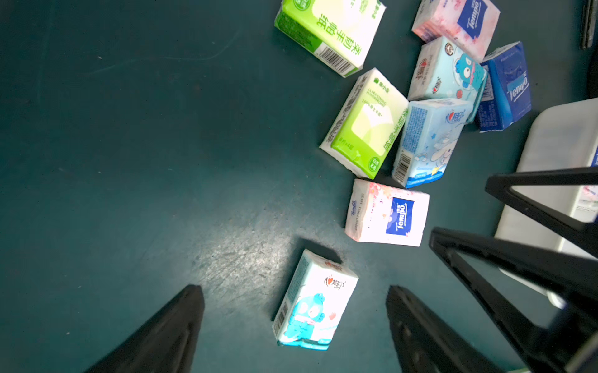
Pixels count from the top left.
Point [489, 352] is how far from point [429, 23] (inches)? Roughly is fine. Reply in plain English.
The direct distance between point [429, 23] and point [489, 352] works out to 17 inches.
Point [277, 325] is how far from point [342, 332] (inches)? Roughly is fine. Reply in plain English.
The direct distance between point [342, 332] and point [277, 325] works out to 3 inches.
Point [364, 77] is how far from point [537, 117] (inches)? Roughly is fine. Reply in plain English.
The direct distance between point [537, 117] and point [364, 77] works out to 11 inches.
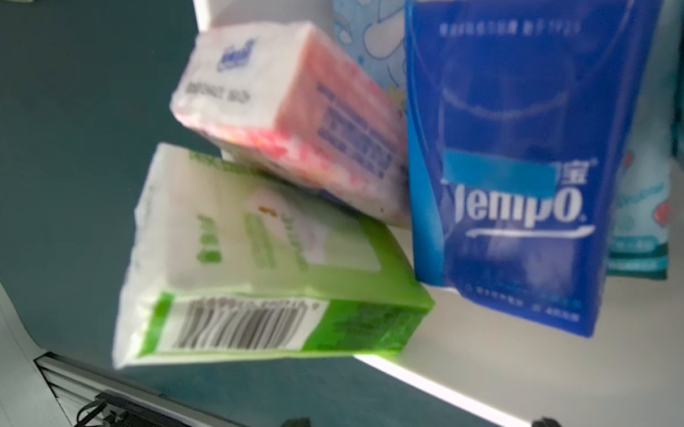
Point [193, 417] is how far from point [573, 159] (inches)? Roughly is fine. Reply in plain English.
The direct distance between point [573, 159] and point [193, 417] works out to 16 inches.
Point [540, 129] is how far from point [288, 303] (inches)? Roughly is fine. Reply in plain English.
The direct distance between point [288, 303] and point [540, 129] works out to 3 inches.
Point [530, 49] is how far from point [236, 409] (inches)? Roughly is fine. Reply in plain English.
The direct distance between point [236, 409] and point [530, 49] works out to 14 inches.
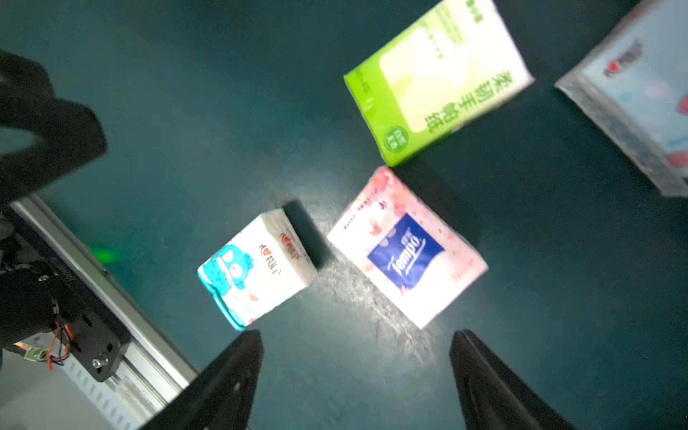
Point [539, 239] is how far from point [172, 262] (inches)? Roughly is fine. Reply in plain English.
The direct distance between point [172, 262] and point [539, 239] works out to 11 inches.
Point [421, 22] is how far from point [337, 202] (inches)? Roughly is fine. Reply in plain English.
The direct distance between point [337, 202] and point [421, 22] works out to 4 inches.
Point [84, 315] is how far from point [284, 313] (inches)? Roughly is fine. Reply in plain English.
The direct distance between point [284, 313] and point [84, 315] works out to 8 inches.
